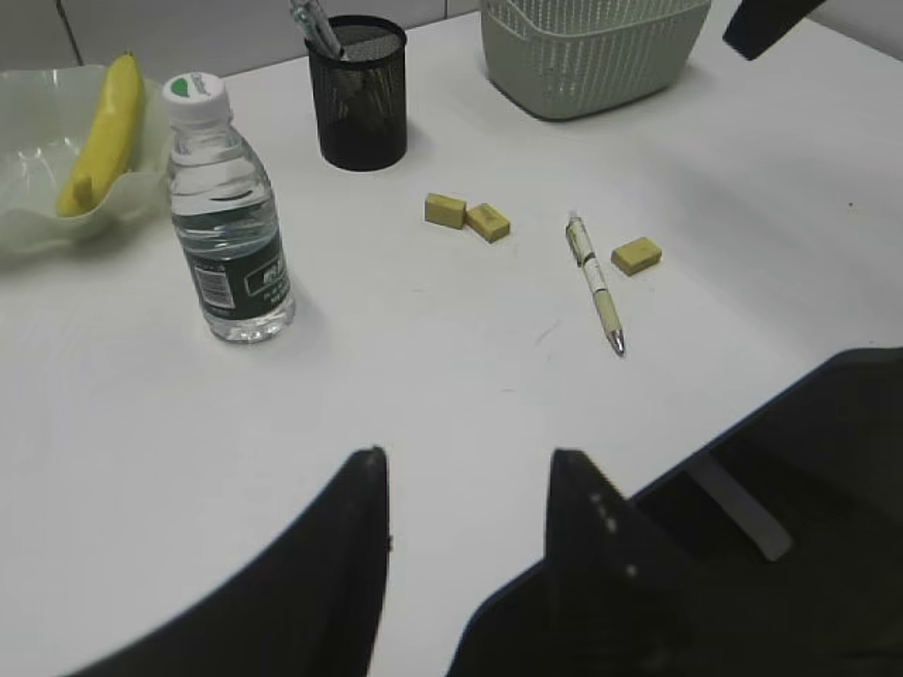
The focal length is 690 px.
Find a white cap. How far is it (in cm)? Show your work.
Location: (195, 98)
Endpoints: (166, 103), (226, 94)
Span in pixels = sqrt((226 - 166)**2 + (103 - 94)**2) = 61 px
Real span ~ 2.9 cm
Distance = focal length * real span / span in pixels = 690 * 2.9 / 61 = 32.8 cm
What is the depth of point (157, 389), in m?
0.43
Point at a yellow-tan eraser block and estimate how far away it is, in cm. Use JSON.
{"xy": [638, 254], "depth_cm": 51.8}
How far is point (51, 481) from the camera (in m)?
0.39
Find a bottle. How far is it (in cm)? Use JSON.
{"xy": [220, 191], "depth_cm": 37.8}
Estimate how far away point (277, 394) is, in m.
0.43
